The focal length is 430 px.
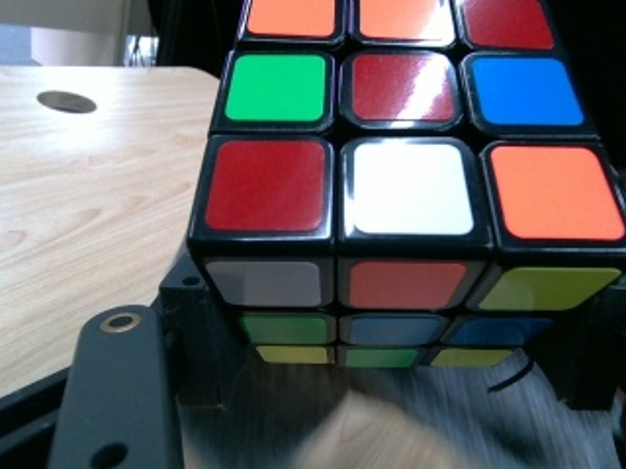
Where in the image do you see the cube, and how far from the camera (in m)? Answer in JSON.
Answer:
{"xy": [409, 184], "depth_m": 0.058}

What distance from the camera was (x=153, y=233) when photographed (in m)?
0.304

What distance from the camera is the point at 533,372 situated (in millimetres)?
315

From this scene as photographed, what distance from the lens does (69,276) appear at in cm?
24.9

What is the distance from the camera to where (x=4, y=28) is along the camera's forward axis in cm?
146.4

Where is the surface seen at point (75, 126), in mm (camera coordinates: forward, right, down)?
(388, -211, -97)

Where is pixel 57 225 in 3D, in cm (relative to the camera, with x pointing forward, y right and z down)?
(28.0, -16.3, -0.6)

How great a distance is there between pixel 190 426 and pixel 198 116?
0.379 metres

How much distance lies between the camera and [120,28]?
1.666m

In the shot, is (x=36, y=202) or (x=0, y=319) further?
(x=36, y=202)

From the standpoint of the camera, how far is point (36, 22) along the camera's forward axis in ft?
4.788

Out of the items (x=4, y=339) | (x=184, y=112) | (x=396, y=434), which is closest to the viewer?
(x=4, y=339)

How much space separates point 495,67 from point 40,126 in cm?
40.3

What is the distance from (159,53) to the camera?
4.799 feet

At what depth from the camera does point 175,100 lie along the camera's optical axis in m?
0.511

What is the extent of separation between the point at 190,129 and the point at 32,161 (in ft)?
0.547

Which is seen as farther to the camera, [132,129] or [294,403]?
[132,129]
